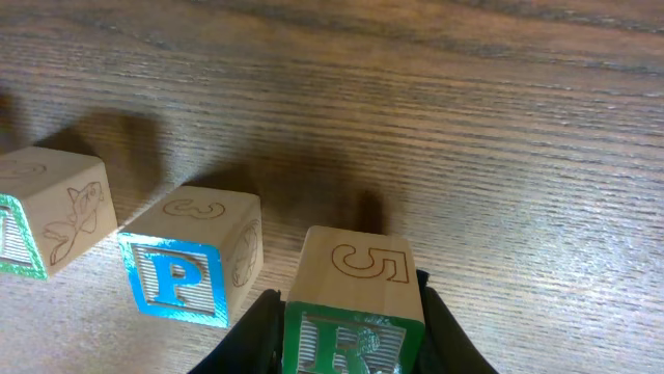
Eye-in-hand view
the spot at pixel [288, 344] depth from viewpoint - 7.6 cm
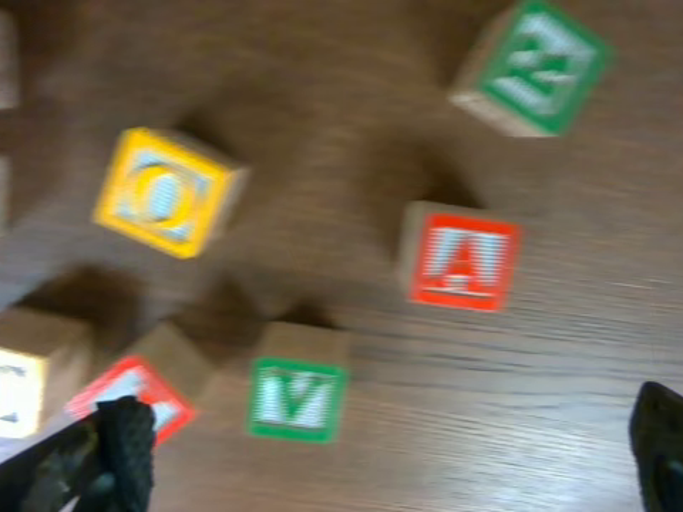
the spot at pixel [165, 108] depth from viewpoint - 16.5 cm
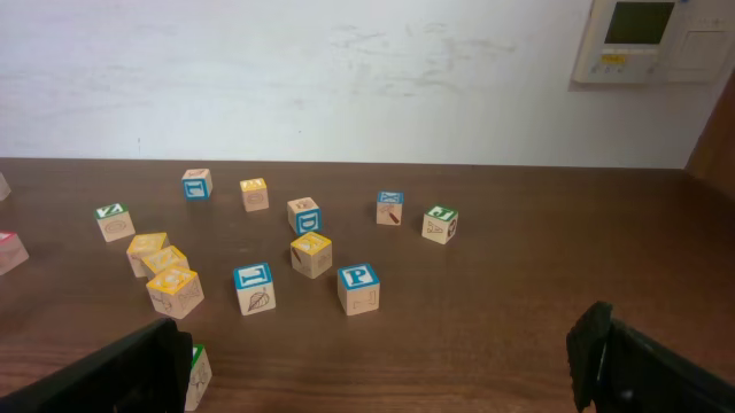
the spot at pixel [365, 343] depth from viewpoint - 30.4 cm
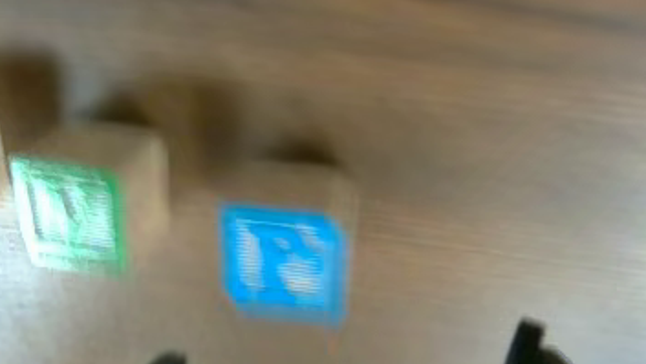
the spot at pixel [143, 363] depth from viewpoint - 22.2 cm
